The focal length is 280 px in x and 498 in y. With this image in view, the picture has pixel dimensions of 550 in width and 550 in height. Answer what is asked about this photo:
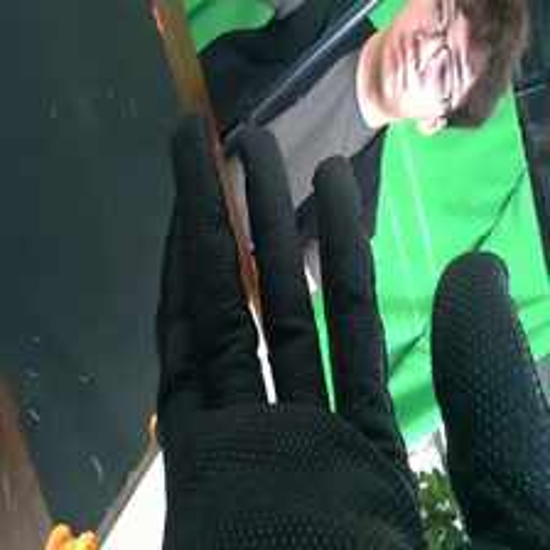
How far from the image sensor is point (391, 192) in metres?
1.380

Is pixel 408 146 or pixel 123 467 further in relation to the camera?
pixel 408 146

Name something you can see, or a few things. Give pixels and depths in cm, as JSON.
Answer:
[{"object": "dark mat", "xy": [74, 222], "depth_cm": 19.7}]

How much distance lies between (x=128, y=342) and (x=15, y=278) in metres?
0.075

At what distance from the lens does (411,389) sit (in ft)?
4.574

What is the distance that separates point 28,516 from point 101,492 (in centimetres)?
3.8

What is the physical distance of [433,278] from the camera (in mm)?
1356

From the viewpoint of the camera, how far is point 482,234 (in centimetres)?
129.4

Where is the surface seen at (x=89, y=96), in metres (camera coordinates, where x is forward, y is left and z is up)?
(0.238, 0.163, 0.086)

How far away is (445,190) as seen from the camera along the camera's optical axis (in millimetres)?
1319

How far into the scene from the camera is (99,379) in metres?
0.186

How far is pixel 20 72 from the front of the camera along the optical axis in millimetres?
185

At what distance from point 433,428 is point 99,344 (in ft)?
5.050

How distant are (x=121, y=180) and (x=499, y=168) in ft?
5.105

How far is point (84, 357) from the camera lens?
180 millimetres

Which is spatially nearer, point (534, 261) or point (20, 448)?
point (20, 448)

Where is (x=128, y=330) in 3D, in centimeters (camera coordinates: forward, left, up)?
(21.9, 11.8, -2.6)

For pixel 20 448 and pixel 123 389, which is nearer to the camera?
pixel 20 448
